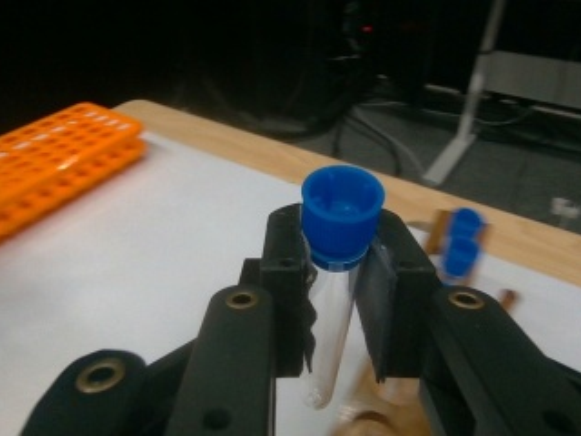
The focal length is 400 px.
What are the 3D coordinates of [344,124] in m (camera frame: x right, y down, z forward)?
(0.256, -0.447, 1.886)

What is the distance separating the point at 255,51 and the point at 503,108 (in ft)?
4.022

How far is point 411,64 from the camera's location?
1663 millimetres

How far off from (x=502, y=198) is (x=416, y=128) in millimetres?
573

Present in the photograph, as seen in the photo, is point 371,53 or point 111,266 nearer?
point 111,266

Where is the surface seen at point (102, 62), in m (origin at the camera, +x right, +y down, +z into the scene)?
(-0.617, -0.510, 1.290)

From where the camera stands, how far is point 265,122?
1.724m

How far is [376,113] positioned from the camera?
1955 mm

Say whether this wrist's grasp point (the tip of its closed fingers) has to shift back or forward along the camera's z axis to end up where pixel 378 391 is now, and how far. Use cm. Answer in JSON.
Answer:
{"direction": "forward", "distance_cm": 6.8}

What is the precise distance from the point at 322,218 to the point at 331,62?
1728 mm

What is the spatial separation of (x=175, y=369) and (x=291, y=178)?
43.6cm

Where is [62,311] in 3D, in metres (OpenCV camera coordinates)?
(-0.189, 0.078, 0.326)

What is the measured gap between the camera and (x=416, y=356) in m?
0.079

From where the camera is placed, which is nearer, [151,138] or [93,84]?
[151,138]

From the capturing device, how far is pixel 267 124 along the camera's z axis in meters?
1.723

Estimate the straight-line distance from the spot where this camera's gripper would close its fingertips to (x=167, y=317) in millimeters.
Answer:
244

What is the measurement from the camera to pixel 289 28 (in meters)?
1.477

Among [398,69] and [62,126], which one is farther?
[398,69]

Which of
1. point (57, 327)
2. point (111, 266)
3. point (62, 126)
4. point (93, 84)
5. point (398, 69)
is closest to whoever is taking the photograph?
point (57, 327)

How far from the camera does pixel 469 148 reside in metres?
1.660

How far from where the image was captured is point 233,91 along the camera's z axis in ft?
5.413

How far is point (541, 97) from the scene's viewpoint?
57.06 inches

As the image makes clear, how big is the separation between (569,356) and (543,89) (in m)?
1.475

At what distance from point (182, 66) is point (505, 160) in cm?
136.7

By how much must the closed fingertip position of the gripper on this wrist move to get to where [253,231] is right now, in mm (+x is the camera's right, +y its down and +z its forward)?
(-46, 7, 279)

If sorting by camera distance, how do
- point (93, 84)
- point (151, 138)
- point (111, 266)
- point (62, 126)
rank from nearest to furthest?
1. point (111, 266)
2. point (62, 126)
3. point (151, 138)
4. point (93, 84)

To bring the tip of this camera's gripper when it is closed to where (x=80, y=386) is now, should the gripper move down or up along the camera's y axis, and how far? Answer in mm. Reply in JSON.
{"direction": "down", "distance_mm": 16}
